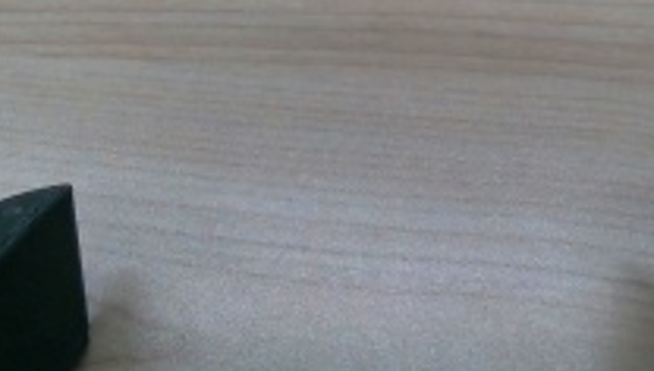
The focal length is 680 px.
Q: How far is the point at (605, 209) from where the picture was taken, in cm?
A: The point at (605, 209) sits about 11.3 centimeters away.
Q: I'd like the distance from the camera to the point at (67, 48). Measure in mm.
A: About 126 millimeters from the camera.
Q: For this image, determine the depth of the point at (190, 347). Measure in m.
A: 0.103 meters.
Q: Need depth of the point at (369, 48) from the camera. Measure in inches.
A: Roughly 5.0 inches from the viewpoint.
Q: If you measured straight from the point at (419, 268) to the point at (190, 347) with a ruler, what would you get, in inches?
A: Straight line: 1.5 inches.
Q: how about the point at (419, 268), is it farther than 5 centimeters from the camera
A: Yes
